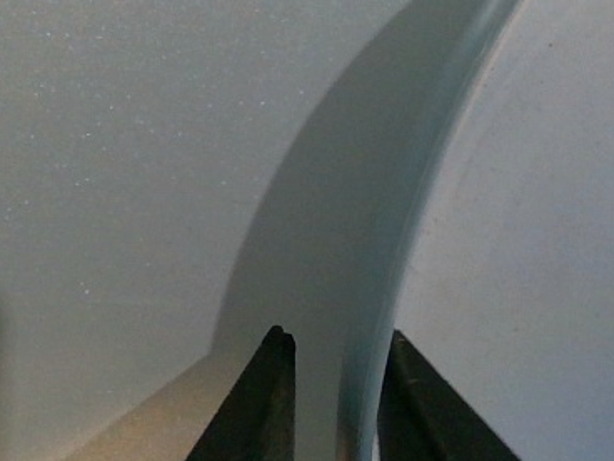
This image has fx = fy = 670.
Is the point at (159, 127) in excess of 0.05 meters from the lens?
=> yep
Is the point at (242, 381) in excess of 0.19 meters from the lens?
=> nope
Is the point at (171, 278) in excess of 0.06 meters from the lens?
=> yep
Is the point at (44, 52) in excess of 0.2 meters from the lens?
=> nope
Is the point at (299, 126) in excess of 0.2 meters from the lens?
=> nope
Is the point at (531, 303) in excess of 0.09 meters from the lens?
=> yep
